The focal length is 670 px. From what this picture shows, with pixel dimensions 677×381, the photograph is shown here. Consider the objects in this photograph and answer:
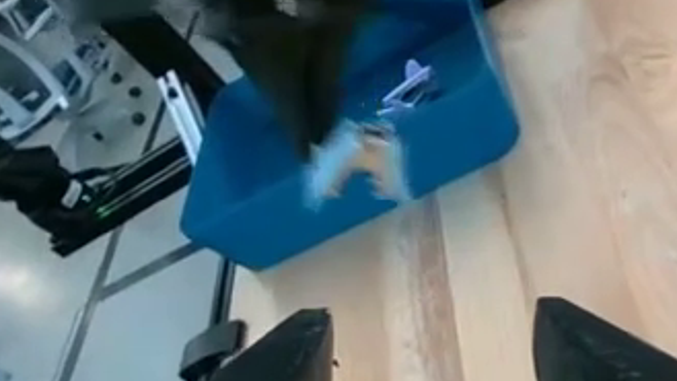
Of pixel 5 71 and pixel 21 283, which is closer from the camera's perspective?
pixel 21 283

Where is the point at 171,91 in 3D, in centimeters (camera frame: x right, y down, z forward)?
(-14.9, -8.8, 61.1)

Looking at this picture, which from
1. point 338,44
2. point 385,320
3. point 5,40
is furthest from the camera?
point 5,40

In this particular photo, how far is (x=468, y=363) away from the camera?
353mm

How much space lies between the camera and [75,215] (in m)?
0.743

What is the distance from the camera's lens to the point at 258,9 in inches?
10.55

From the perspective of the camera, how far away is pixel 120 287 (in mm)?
2461

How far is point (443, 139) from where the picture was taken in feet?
1.400

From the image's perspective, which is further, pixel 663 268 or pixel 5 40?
pixel 5 40

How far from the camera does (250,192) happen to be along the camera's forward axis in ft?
1.867

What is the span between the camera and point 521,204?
1.313 feet

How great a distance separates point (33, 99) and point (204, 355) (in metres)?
3.295

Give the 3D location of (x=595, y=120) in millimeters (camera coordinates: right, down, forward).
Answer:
(159, -43, 408)

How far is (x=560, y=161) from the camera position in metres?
0.404

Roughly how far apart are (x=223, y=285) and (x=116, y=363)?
69.71 inches

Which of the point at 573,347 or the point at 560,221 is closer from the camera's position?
the point at 573,347

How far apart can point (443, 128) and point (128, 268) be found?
228.4 centimetres

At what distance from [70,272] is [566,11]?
2.624 m

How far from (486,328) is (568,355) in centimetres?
28.0

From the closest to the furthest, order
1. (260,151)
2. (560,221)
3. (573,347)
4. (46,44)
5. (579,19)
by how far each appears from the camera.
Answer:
(573,347) → (560,221) → (579,19) → (260,151) → (46,44)

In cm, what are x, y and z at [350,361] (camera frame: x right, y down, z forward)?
(0.8, 10.4, 40.5)

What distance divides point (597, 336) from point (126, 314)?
2.377 metres

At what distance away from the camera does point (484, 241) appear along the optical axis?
0.401 m
